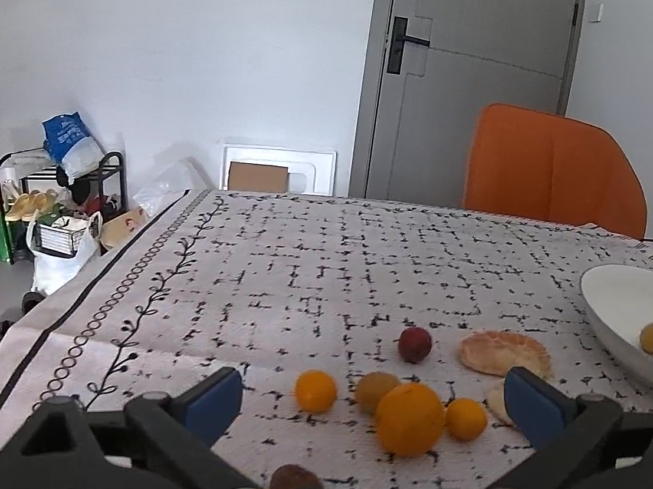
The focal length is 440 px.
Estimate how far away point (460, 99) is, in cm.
170.8
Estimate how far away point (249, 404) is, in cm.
24.0
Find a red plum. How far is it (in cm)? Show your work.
Pixel: (414, 343)
Endpoints: (415, 326), (415, 363)
Size in the image = 363 - 326 = 37 px
Physical size ~ 2.6 cm
Distance from the camera = focal length * physical size / size in the image = 440 * 2.6 / 37 = 30.9 cm
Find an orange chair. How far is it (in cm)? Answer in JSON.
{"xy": [554, 169], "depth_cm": 90.2}
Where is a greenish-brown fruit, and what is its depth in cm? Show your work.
Pixel: (377, 390)
Endpoints: (359, 407), (386, 373)
Size in the image = sqrt((386 - 359)**2 + (407 - 373)**2) = 43 px
Physical size ~ 2.5 cm
Distance from the camera = focal length * physical size / size in the image = 440 * 2.5 / 43 = 25.6 cm
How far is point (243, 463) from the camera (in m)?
0.200
